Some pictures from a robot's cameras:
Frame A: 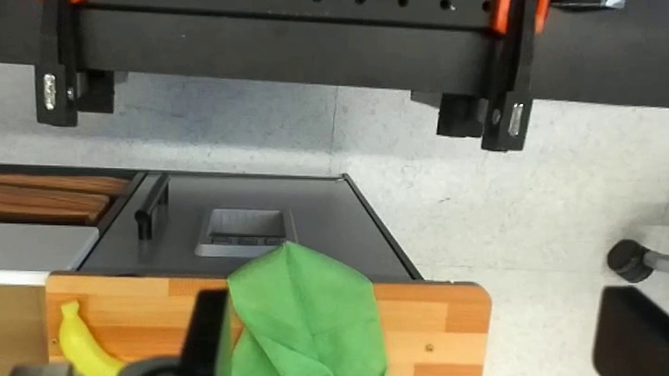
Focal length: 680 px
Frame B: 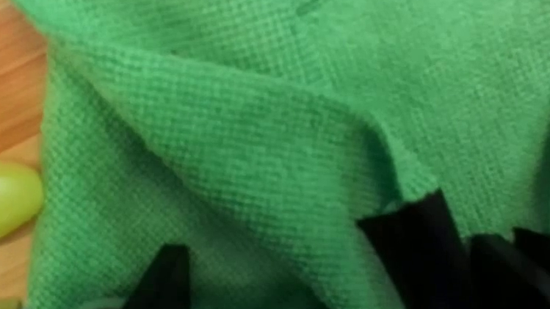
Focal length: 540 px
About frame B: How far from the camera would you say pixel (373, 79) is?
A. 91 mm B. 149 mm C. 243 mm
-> B.
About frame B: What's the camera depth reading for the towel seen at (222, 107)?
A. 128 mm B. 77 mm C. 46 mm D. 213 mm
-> A.
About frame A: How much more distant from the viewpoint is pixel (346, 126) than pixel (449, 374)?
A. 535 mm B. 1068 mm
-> A.
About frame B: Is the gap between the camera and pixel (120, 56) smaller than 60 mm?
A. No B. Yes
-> A.
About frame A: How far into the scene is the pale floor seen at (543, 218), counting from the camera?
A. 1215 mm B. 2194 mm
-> A.
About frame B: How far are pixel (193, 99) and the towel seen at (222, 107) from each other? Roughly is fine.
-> 7 mm
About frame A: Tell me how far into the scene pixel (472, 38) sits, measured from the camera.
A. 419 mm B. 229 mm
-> A.
